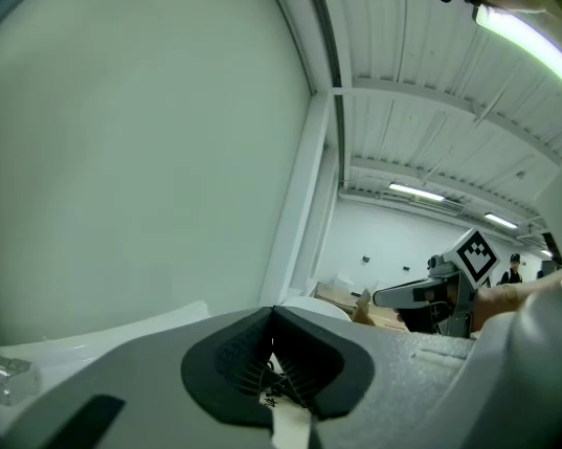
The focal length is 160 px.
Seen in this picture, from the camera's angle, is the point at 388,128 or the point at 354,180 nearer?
the point at 388,128

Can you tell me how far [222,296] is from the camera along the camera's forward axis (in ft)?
2.505

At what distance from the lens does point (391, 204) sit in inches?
138.78

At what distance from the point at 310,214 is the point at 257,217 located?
1404 millimetres

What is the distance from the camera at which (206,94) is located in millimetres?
422

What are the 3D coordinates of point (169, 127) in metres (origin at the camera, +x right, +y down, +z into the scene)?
(-0.316, -0.281, 0.350)

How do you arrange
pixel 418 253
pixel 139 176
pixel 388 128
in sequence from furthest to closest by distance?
1. pixel 418 253
2. pixel 388 128
3. pixel 139 176

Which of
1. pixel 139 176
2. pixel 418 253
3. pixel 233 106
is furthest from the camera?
pixel 418 253

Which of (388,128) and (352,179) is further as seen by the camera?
(352,179)

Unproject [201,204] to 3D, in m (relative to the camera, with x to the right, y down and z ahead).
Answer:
(-0.290, -0.074, 0.537)

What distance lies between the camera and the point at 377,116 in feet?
5.644

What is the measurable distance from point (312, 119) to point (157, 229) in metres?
1.515

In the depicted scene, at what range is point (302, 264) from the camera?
2.162m

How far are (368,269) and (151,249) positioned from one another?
449.9 centimetres

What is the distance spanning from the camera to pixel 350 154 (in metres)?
2.488

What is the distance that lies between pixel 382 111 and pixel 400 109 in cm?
22.9

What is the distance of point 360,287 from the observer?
12.457 ft

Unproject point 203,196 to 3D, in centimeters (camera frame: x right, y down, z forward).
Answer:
(-28.3, -10.5, 53.7)

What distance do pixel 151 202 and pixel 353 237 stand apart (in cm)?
437.2

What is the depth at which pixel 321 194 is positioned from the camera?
7.327 feet

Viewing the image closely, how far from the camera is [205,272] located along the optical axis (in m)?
0.621

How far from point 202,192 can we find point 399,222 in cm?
465.6

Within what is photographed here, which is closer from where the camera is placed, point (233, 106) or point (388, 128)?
point (233, 106)
